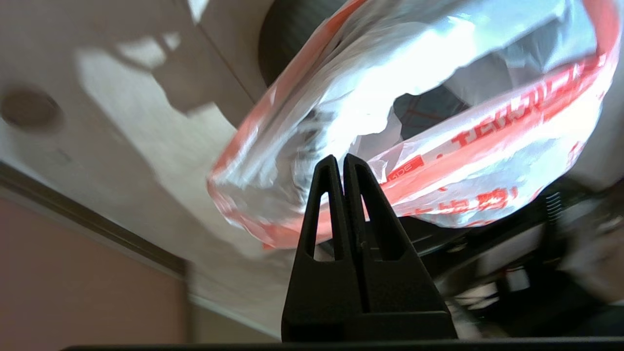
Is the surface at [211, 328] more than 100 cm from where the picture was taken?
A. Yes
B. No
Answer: B.
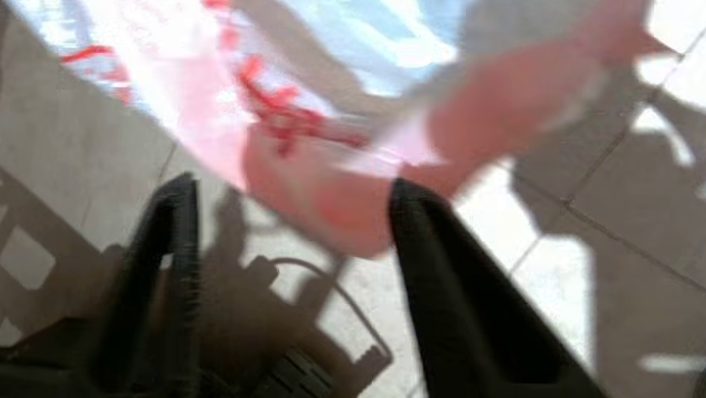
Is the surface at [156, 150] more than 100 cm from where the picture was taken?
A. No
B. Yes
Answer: A.
